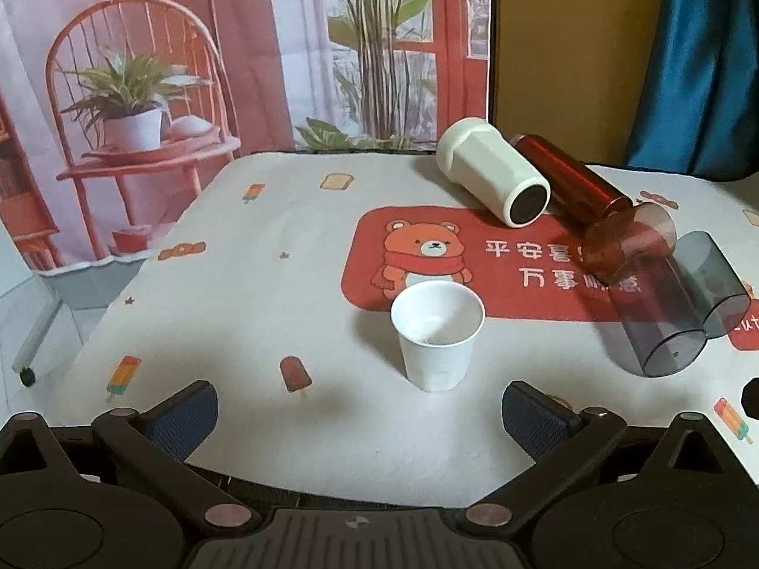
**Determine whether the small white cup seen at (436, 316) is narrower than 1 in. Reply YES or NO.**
NO

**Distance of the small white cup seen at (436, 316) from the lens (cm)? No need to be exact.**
34 cm

